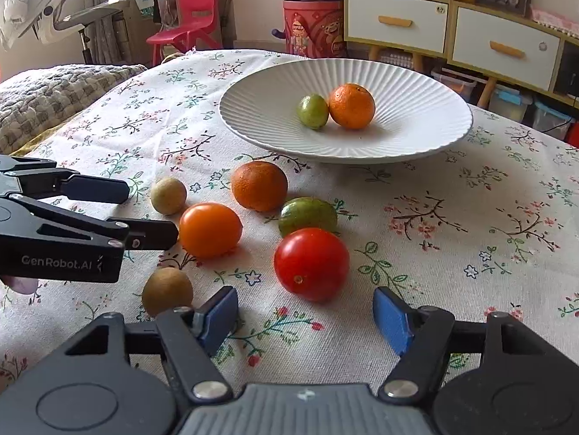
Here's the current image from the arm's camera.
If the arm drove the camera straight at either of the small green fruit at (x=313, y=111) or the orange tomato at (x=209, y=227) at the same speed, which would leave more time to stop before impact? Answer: The small green fruit.
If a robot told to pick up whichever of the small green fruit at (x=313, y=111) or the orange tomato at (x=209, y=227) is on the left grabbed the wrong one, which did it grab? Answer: The small green fruit.
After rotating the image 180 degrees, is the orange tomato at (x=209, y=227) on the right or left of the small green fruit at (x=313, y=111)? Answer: Right.
